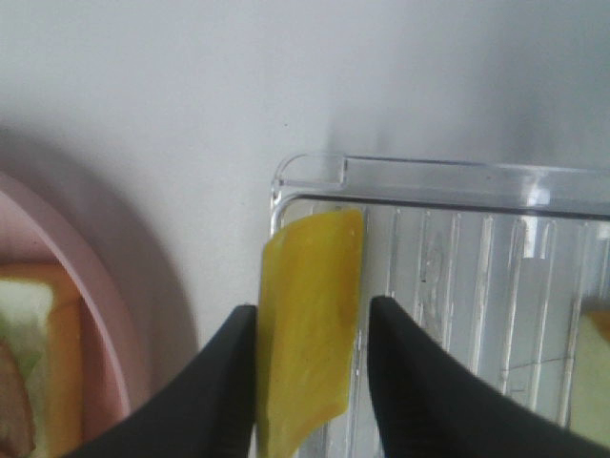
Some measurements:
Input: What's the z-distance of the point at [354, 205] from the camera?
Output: 0.182 m.
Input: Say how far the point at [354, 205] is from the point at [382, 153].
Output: 0.023 m.
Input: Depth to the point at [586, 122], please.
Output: 0.170 m.
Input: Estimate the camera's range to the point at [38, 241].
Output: 0.192 m.
